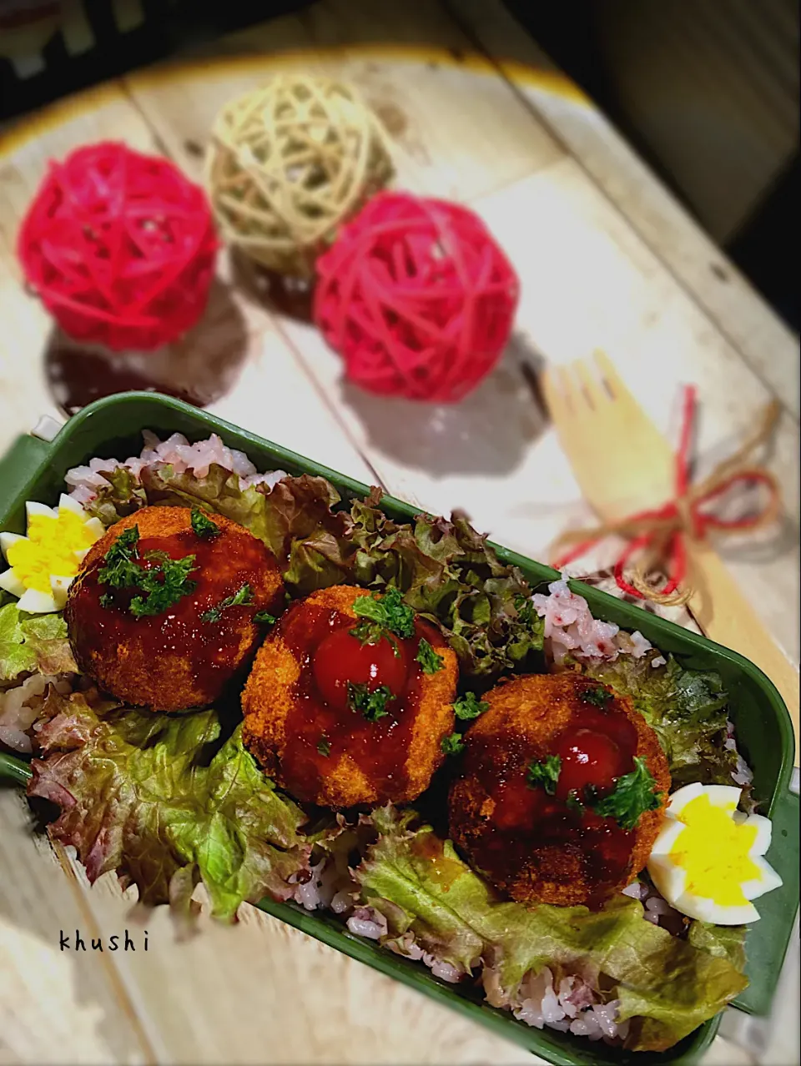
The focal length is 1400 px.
To fit around the red rattan ball near (416, 299), the fingers should spread 5.8 cm.
From the viewpoint of this photo, the fried croquette near (556, 790) is 31.0 cm away.
The breadth of the fried croquette near (556, 790) is about 5.2 cm.
Width-wise, the hard-boiled egg slice near (712, 856) comes in at 3.5 cm.
At its longest, the green leaf lettuce near (544, 937) measures roughly 9.1 cm.
